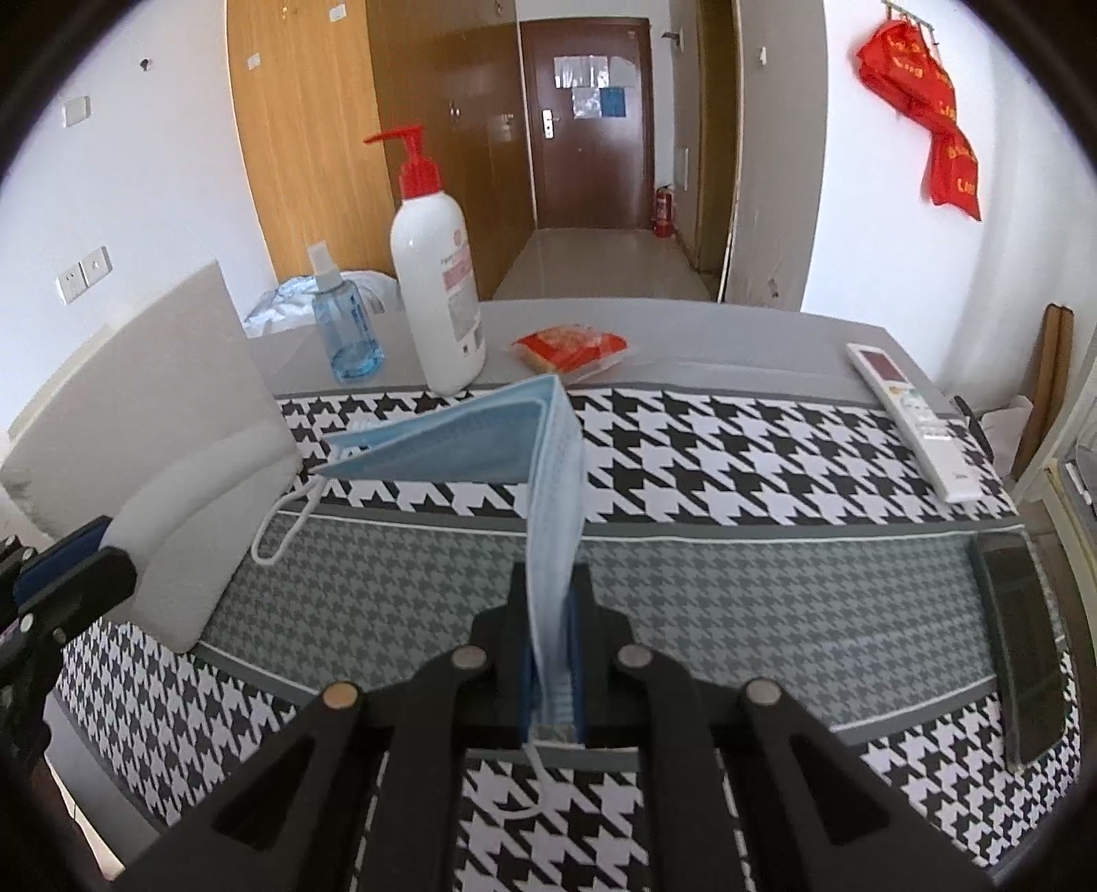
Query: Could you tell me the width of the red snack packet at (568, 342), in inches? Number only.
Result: 3.0
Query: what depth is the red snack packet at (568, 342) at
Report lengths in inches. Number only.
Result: 12.1
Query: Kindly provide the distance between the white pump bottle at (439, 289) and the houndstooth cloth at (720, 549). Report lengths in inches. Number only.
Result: 9.1
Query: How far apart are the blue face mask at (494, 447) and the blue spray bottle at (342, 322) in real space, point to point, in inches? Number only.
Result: 10.4
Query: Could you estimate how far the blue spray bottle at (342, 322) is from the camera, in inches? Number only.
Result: 12.1
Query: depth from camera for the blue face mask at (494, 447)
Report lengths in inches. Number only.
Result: 5.0
